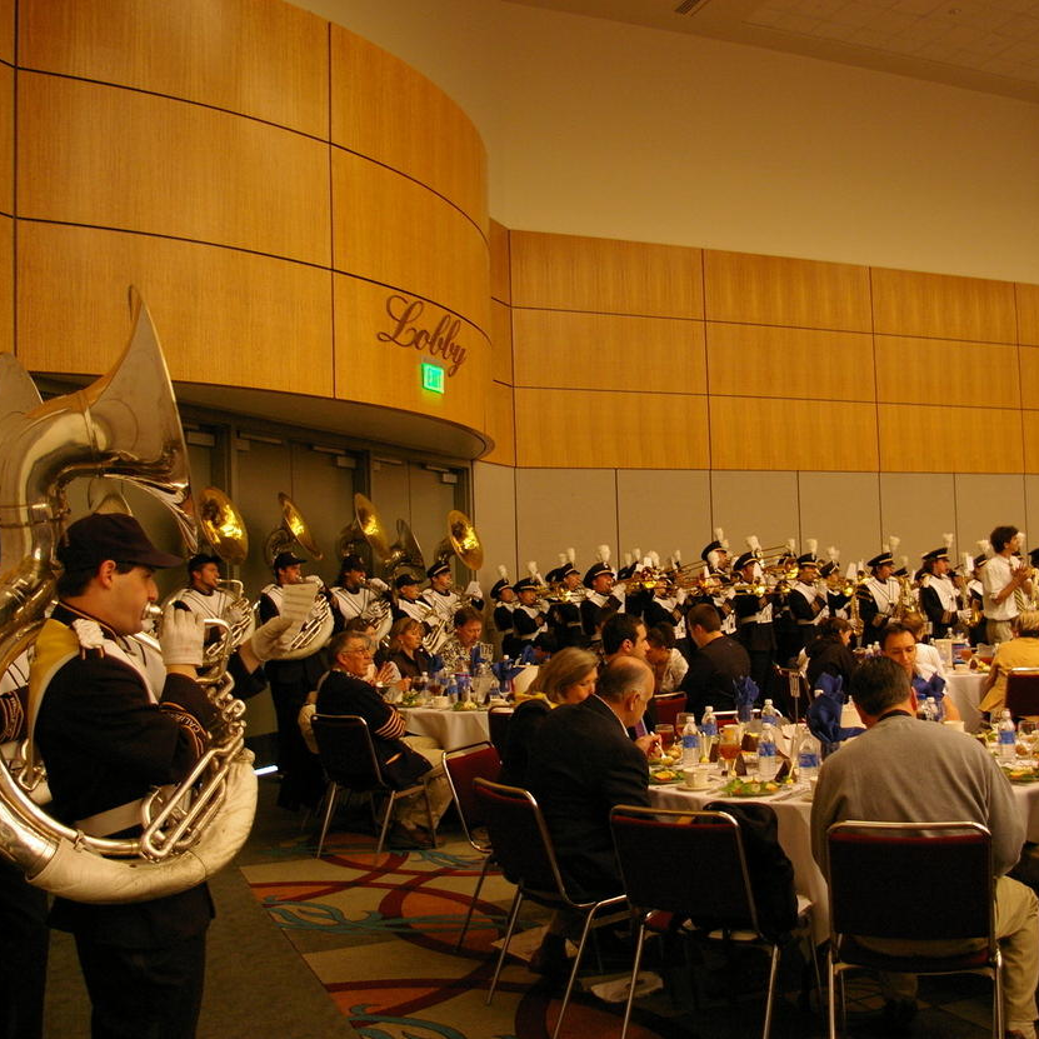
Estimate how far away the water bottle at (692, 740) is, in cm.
498.0
